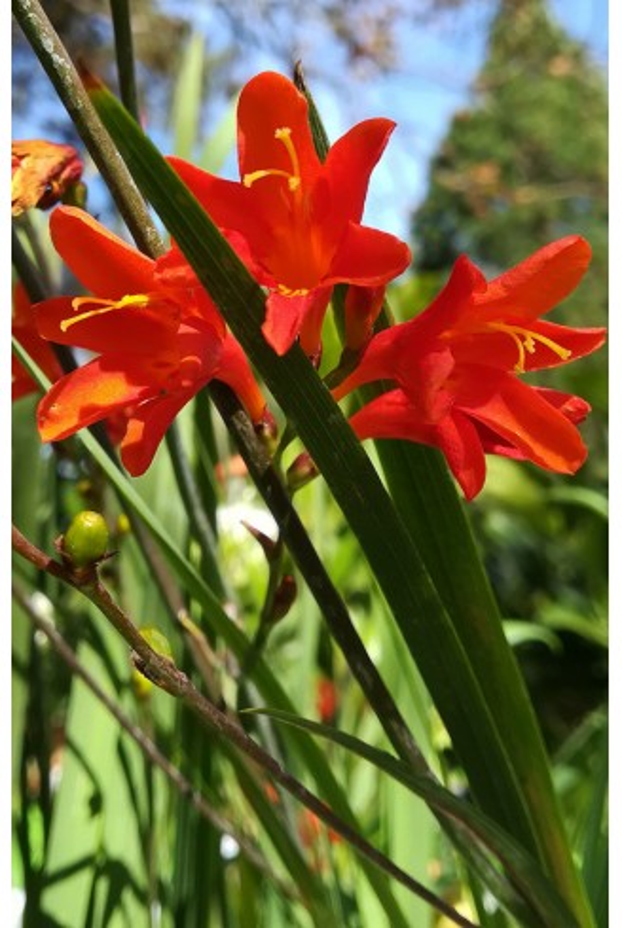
The camera is separated from the orange-red flower at (298, 209) by 12 inches.
The actual length of the orange-red flower at (298, 209) is close to 2 inches.
